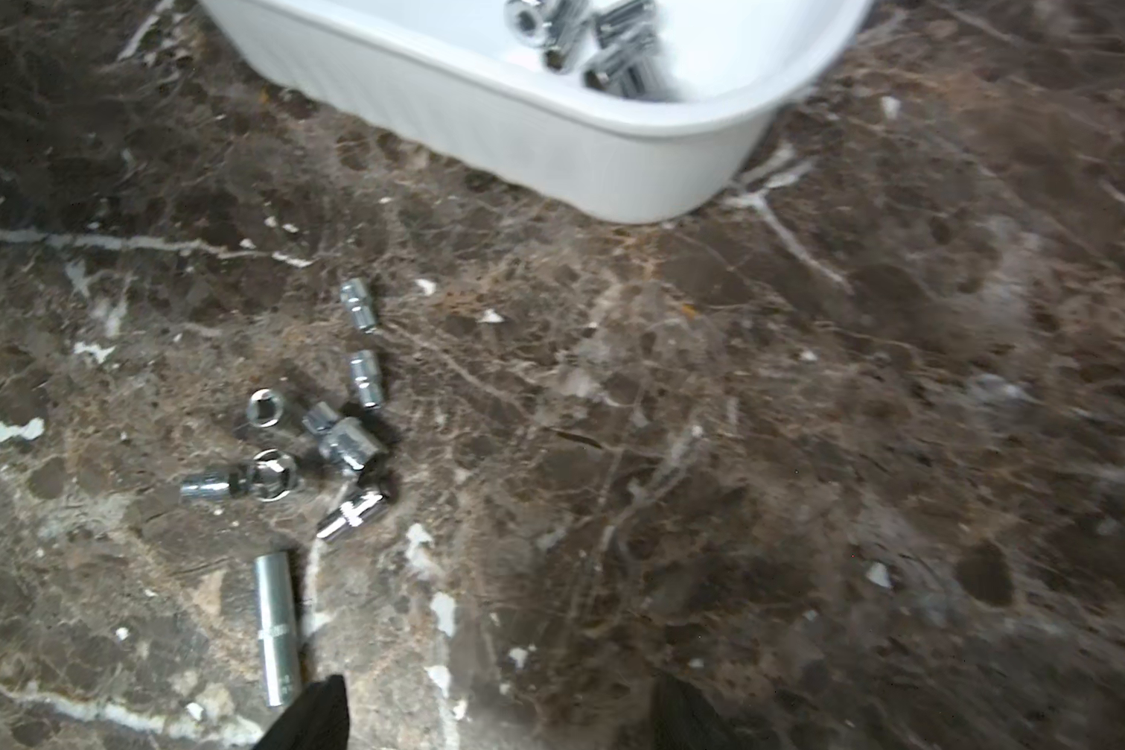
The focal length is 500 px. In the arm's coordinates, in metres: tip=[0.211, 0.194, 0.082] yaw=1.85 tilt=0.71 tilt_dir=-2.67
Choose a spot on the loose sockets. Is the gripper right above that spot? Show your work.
Loose sockets: pixel (353, 447)
Where the gripper would land: (530, 632)
Gap right in the picture ≈ -0.057 m
Gap up in the picture ≈ 0.055 m
Picture right, in the arm's axes = (cos(yaw), sin(yaw)) = (cos(1.85), sin(1.85)) = (-0.276, 0.961)
Picture up, in the arm's axes = (-sin(yaw), cos(yaw)) = (-0.961, -0.276)
Move = gap right · picture right + gap up · picture up = -0.057 · (-0.276, 0.961) + 0.055 · (-0.961, -0.276) = (-0.037, -0.070) m
Goal = tip + move = (0.211, 0.194) + (-0.037, -0.070) = (0.174, 0.124) m
Length of the move = √((-0.037)² + (-0.070)²) = 0.079 m
Lined up (within 0.02 m)? 0.079 ≥ 0.02, so no
